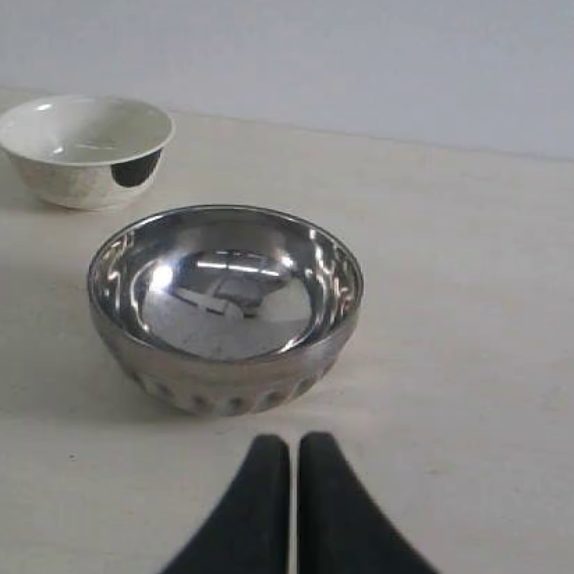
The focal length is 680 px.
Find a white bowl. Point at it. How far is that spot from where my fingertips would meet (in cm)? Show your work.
Where the fingertips would meet: pixel (296, 481), depth ~ 12.0 cm
White bowl: pixel (85, 152), depth ~ 55.2 cm
Forward = object depth - fingertip depth = 55.2 - 12.0 = 43.2 cm
Right of the fingertips ~ -17.0 cm
Down from the fingertips ~ -14.9 cm
Distance = sqrt(forward**2 + right**2 + down**2) = sqrt(43.2**2 + (-17.0)**2 + (-14.9)**2) = 48.8 cm
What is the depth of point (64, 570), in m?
0.276
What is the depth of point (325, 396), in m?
0.370
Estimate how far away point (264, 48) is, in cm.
64.0
